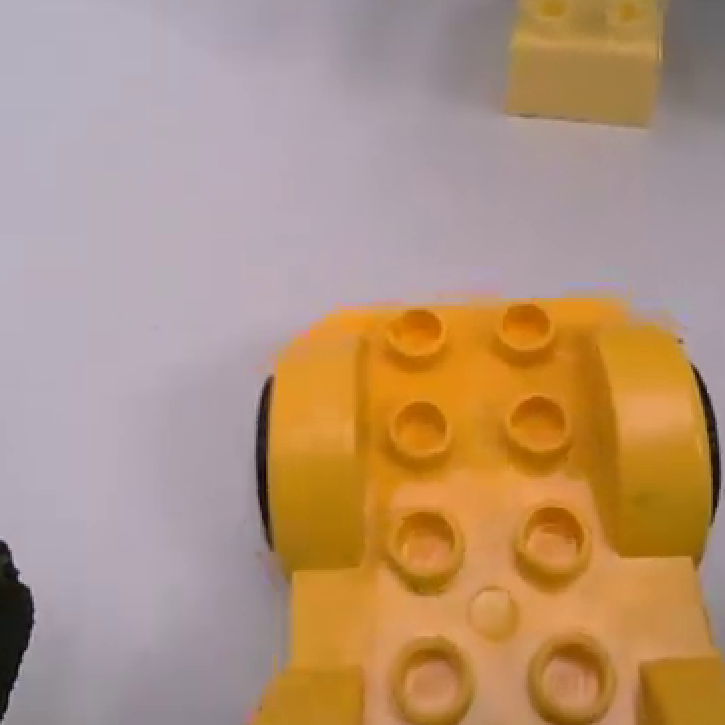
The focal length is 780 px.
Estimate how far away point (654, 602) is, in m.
0.094
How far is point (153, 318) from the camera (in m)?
0.152
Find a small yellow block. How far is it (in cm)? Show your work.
Position in the image: (586, 44)
Opposite edges: (514, 32), (662, 46)
Span in the image = √((662 - 514)² + (46 - 32)²) = 149 px
True span ≈ 3.1 cm
Distance = focal length × true span / span in the image = 780 × 3.1 / 149 = 16.2 cm
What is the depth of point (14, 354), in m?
0.149
